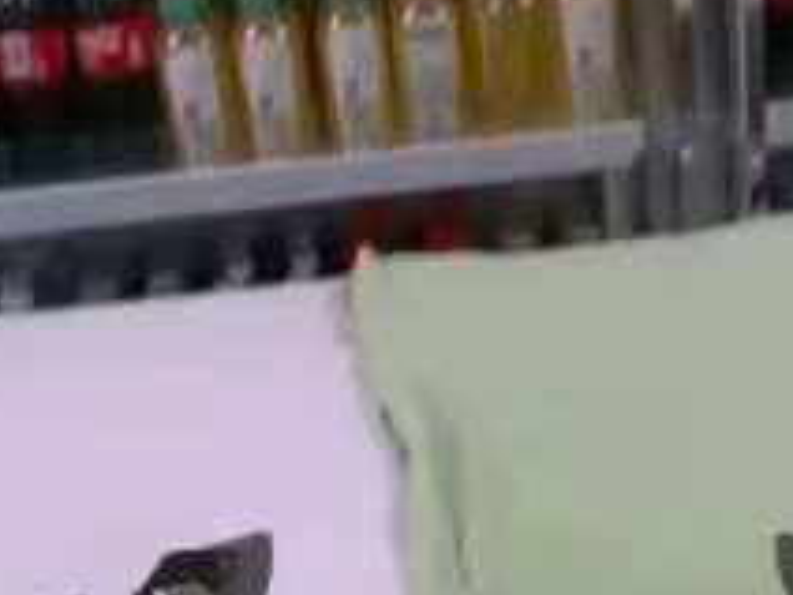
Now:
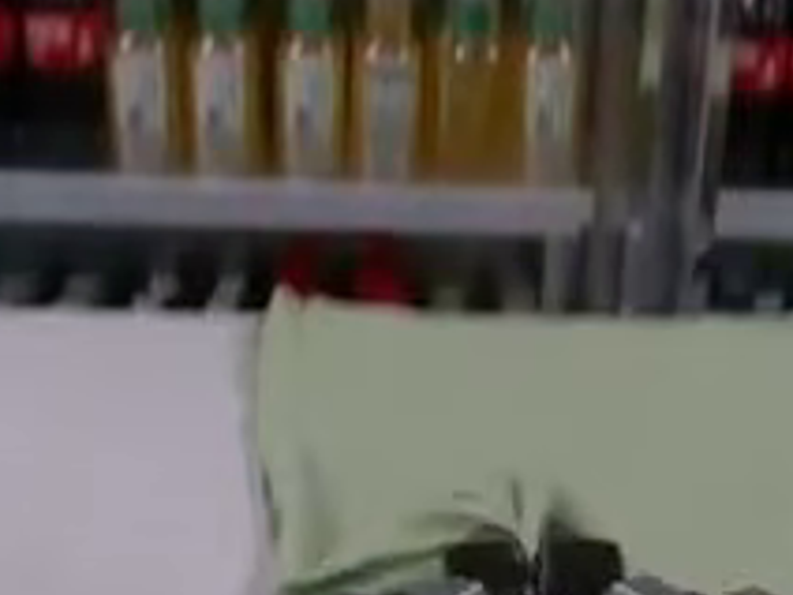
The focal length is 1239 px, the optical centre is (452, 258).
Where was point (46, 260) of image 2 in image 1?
[128, 256]
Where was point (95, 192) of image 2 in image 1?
[164, 189]
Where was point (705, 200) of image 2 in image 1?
[753, 112]
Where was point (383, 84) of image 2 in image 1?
[424, 45]
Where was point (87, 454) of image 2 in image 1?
[201, 423]
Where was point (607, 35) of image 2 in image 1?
out of view
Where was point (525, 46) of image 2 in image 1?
out of view
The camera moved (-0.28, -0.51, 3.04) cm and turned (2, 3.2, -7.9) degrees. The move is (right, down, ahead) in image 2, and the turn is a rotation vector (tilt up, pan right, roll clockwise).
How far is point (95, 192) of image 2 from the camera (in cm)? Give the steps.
Match in image 1: (164, 189)
Lens distortion: small
Corrected for the turn = (164, 189) rotated by (-2, -3.2, 7.9) degrees = (100, 187)
Shift in x = 100 - 95 = 5 px, too small to triangulate
Estimated depth ~ 107.2 cm
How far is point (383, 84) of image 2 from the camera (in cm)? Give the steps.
Match in image 1: (424, 45)
Lens distortion: small
Corrected for the turn = (424, 45) rotated by (-2, -3.2, 7.9) degrees = (382, 82)
Shift in y = 82 - 84 = -2 px, too small to triangulate
Estimated depth ~ 109.6 cm
